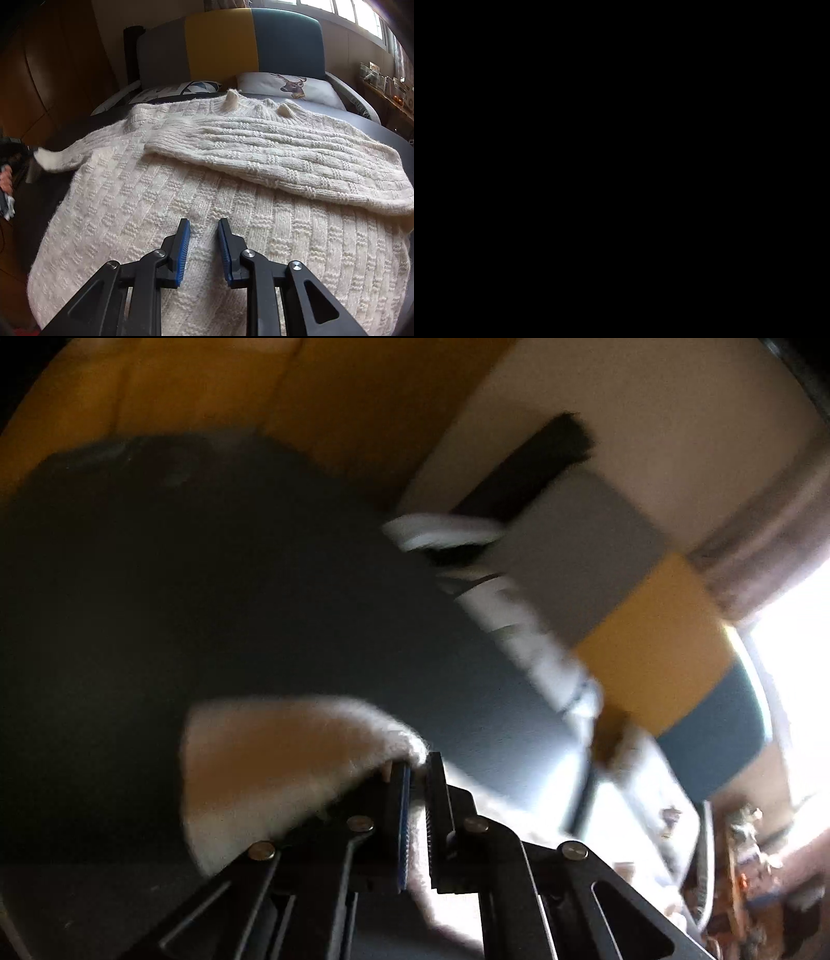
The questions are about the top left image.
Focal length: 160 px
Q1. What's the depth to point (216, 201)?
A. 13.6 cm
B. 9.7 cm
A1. A. 13.6 cm

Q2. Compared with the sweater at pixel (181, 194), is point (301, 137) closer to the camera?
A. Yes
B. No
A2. B. No

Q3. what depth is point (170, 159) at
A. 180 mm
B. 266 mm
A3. A. 180 mm

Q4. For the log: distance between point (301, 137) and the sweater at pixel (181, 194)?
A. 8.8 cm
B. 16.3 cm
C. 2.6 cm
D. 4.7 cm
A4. B. 16.3 cm

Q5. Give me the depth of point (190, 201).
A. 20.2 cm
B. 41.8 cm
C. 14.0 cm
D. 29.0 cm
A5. C. 14.0 cm

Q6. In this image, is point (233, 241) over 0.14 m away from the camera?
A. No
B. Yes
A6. A. No

